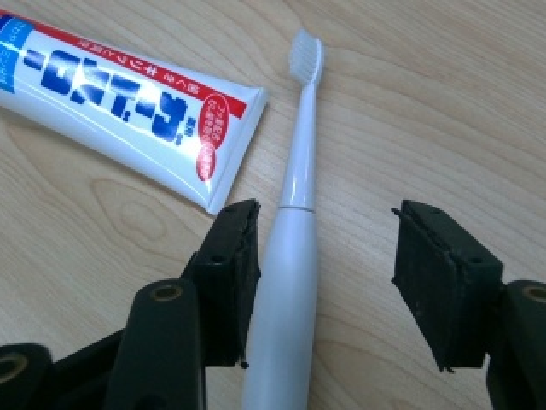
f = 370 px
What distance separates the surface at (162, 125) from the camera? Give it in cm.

15.9 cm.

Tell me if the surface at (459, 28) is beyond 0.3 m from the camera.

No.

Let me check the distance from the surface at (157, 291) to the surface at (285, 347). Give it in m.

0.080 m.

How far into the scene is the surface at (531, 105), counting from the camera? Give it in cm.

16.4 cm.

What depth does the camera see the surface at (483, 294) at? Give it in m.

0.068 m.

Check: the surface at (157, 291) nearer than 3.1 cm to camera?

No.

